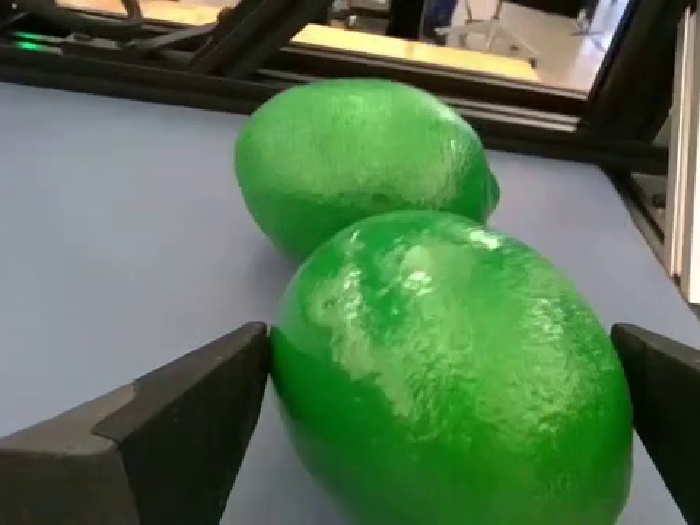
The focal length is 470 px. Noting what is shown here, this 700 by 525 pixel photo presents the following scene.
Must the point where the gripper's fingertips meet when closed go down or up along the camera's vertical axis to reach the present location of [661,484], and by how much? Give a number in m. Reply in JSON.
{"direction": "down", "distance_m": 0.041}

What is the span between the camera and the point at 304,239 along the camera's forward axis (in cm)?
14.1

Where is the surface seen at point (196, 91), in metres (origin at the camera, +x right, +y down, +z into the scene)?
(-0.078, -0.087, 0.248)

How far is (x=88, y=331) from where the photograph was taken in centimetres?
14.1

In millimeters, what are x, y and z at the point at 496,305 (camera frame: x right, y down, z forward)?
(26, 8, 80)

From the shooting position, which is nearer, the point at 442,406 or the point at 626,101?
the point at 442,406

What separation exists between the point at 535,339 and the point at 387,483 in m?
0.04

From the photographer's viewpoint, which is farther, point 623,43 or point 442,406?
point 623,43

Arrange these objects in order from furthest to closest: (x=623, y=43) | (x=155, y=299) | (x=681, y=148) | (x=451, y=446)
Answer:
1. (x=623, y=43)
2. (x=681, y=148)
3. (x=155, y=299)
4. (x=451, y=446)

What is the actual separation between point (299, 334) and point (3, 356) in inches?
3.63

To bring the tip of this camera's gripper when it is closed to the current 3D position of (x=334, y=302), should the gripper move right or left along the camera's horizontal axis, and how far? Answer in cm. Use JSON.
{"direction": "left", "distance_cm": 2.3}

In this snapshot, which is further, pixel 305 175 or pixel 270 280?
pixel 270 280

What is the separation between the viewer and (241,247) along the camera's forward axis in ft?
0.57

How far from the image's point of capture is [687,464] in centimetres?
7.6

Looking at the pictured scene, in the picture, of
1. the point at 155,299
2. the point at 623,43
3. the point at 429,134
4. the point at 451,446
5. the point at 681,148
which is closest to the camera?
the point at 451,446

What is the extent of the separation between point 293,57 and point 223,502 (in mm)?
236

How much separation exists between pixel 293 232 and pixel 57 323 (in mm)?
72

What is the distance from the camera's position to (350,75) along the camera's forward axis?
0.27 meters

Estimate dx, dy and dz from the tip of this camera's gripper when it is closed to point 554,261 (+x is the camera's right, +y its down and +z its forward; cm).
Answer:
(6.4, -2.0, 7.9)

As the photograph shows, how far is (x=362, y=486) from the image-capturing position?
0.264 ft

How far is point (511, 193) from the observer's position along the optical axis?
22.2cm

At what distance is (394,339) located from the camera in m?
0.08

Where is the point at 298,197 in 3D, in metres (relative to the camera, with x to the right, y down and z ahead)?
(-0.014, -0.018, 0.136)

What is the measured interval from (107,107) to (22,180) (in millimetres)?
66

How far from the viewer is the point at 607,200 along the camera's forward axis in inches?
8.93

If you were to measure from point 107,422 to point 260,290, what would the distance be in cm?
9.3

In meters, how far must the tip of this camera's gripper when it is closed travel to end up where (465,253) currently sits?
0.03
